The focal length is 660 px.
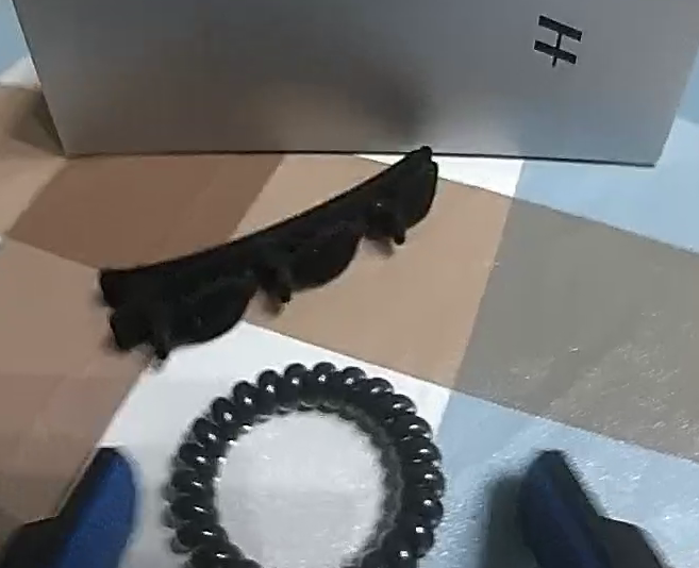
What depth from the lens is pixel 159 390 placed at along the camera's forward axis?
0.450ft

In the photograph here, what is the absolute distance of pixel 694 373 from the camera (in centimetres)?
13.9

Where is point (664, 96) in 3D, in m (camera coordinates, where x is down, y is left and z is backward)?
(-0.052, -0.087, -0.162)

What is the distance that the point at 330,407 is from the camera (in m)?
0.135

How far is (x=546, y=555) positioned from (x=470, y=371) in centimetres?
4.8

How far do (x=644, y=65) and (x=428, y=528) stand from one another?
0.127 m

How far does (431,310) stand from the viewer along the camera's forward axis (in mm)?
151

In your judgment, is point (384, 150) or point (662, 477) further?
point (384, 150)

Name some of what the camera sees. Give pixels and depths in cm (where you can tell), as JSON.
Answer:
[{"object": "black toothed hair clip", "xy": [270, 259], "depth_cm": 14.6}, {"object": "black spiral hair tie", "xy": [308, 495]}, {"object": "silver box", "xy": [368, 56], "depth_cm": 15.8}]

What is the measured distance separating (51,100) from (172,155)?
0.040m

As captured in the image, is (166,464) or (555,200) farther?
(555,200)

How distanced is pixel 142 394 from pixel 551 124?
12.7 cm

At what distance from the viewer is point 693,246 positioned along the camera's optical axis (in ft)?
0.535

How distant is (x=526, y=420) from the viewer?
0.133 m

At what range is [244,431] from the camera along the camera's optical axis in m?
0.131

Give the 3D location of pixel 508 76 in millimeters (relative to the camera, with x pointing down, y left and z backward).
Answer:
(-54, -41, -161)

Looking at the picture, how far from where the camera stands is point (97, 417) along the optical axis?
133mm

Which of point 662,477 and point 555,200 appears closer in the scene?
point 662,477
